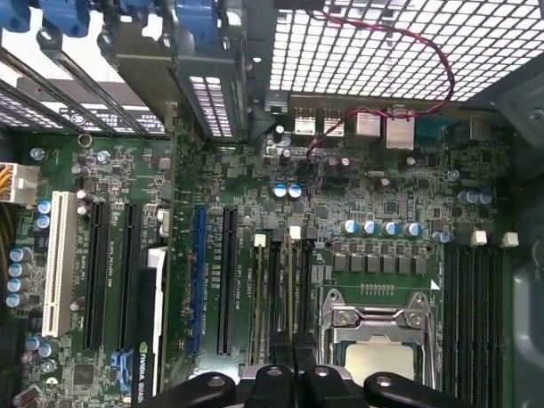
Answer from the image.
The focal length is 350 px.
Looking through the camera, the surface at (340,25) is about 131 millimetres away.
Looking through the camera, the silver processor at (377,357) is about 216 millimetres away.
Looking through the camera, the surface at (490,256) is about 229 millimetres away.
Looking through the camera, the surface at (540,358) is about 211 millimetres away.
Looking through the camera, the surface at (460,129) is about 222 millimetres away.
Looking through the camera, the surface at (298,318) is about 222 millimetres away.
